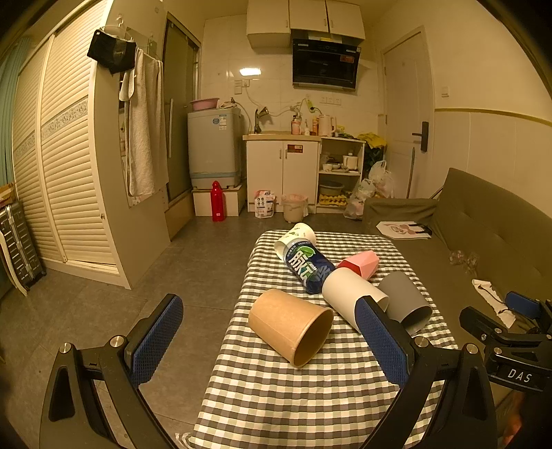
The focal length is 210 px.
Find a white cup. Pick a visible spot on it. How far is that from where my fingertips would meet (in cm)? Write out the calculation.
Where the fingertips would meet: pixel (267, 291), depth: about 13.1 cm
White cup: pixel (299, 231), depth: about 48.1 cm
Forward = object depth - fingertip depth = 48.1 - 13.1 = 35.0 cm
Right of the fingertips: about 7.2 cm
Down from the fingertips: about -4.5 cm
Straight-line distance = sqrt(forward^2 + right^2 + down^2) = sqrt(35.0^2 + 7.2^2 + (-4.5)^2) = 36.0 cm
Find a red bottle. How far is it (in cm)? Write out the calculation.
Position in the image: (217, 195)
Opposite edges: (215, 180), (218, 221)
Size in the image = sqrt((218 - 215)^2 + (221 - 180)^2) = 41 px
Actual size: about 38.4 cm
Distance from the camera = focal length * actual size / size in the image = 210 * 38.4 / 41 = 196.7 cm
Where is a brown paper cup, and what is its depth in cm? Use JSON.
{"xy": [296, 326], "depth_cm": 22.2}
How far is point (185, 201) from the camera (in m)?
1.905
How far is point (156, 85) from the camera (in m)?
1.029
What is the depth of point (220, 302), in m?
1.047
